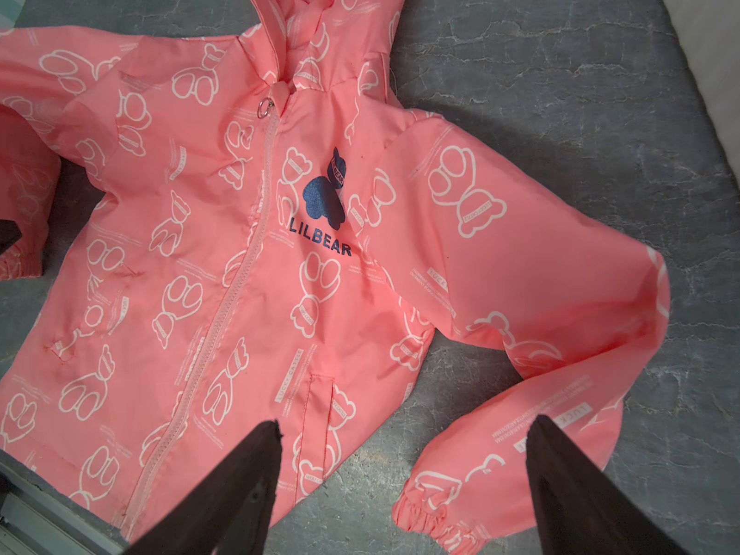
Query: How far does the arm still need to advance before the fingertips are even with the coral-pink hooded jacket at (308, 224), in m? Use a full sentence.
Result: Counting only the direction the gripper points, the coral-pink hooded jacket at (308, 224) is ahead of the jaw tips by 0.213 m.
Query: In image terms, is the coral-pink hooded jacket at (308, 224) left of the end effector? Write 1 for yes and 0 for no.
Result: 1
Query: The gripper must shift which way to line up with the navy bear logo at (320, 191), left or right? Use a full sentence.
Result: To reach the navy bear logo at (320, 191), the hand has to go left.
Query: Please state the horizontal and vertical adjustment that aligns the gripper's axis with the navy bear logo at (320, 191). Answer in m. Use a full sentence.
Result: The gripper should go 0.073 m to the left and 0.024 m up.
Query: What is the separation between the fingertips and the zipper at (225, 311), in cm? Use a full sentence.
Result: The straight-line distance between the gripper tips and the zipper at (225, 311) is 26.3 cm.
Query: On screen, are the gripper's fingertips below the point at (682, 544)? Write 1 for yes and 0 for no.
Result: 0.
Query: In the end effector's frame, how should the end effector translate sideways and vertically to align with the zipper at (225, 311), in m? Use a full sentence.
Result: It's 0.169 m to the left and 0.075 m down in the gripper's frame.
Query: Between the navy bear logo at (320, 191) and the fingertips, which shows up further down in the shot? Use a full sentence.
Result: In the shot, the fingertips appear further down.
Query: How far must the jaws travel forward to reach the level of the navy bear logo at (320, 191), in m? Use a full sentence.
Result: Only counting the approach direction, the navy bear logo at (320, 191) is forward of the fingertip plane by 0.218 m.
